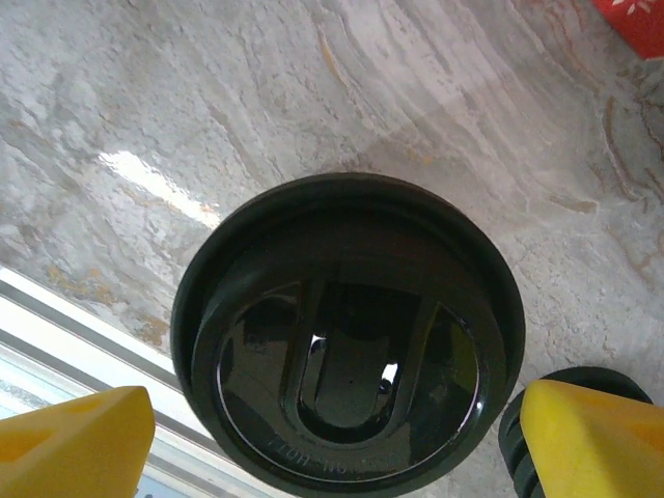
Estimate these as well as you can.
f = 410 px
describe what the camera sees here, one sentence A shiny round black cup lid sits between two yellow gripper fingers over a grey marbled surface, with a ribbed black object at the lower right and a bit of something red in the top right corner.
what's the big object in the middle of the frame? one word Lid
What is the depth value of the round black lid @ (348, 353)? Around 8.6 cm.
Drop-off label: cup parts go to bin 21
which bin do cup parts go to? Bin 21
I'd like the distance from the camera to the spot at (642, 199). Around 19.8 cm.
